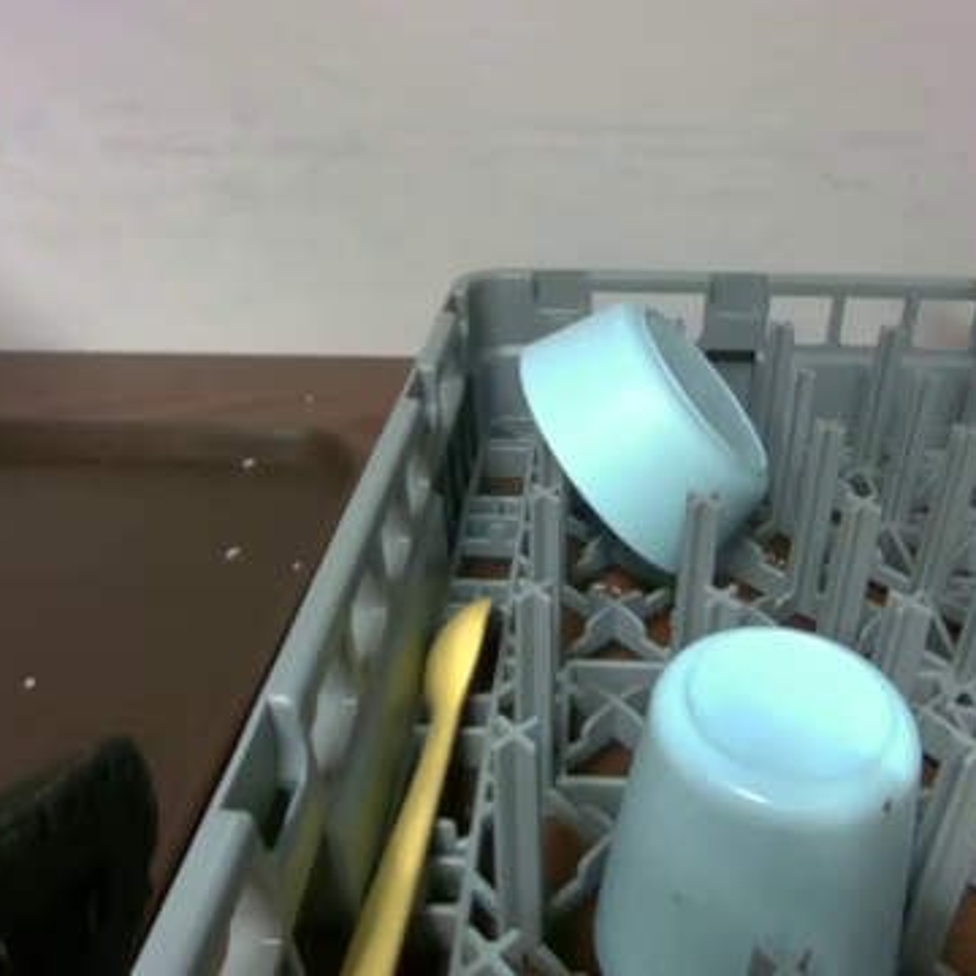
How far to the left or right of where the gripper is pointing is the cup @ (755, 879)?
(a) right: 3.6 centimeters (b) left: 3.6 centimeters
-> a
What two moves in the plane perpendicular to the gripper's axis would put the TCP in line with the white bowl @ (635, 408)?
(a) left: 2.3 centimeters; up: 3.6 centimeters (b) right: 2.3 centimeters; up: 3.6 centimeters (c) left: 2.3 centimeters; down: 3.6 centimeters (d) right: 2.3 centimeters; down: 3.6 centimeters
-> d
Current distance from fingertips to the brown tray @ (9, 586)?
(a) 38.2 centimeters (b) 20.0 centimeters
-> a
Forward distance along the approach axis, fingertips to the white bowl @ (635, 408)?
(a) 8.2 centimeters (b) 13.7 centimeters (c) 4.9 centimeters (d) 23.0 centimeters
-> d
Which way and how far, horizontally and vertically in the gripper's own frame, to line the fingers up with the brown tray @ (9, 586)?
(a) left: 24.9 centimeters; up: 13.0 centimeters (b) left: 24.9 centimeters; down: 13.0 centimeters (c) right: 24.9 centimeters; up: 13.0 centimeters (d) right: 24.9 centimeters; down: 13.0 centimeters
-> b
